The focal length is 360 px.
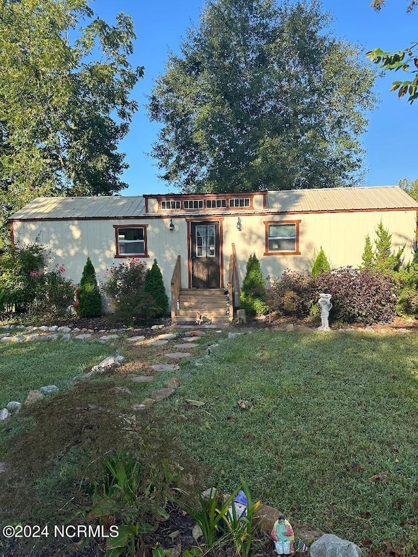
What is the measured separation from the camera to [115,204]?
39.1 ft

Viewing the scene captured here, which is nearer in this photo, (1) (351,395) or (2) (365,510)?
(2) (365,510)

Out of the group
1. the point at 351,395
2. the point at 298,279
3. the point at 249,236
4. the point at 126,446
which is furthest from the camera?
the point at 249,236

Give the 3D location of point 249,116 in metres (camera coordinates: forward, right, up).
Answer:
(17.86, 1.98, 7.97)

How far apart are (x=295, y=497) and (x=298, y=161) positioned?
1631cm

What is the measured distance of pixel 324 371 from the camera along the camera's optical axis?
455cm

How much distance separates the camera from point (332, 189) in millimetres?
12195

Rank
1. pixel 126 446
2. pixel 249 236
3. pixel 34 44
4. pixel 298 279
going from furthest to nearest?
pixel 34 44 > pixel 249 236 > pixel 298 279 > pixel 126 446

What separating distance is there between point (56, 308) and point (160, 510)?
30.2 ft

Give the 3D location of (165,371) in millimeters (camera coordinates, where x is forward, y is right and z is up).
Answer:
(4961, -594, -1268)

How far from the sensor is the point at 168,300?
34.4 ft

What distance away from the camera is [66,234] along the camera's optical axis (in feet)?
36.3

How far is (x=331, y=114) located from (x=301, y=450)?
18822 mm

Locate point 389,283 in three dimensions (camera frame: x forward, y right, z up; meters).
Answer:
(8.20, 4.08, -0.12)

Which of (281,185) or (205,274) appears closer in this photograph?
(205,274)

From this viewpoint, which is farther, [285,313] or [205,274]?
[205,274]

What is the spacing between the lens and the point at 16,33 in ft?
46.9

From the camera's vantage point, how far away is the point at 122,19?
54.1 feet

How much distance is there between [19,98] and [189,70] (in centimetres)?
845

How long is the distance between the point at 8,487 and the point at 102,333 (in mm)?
6498

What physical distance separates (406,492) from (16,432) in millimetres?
3072

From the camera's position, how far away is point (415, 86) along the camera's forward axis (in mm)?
2281

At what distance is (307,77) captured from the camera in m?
18.3
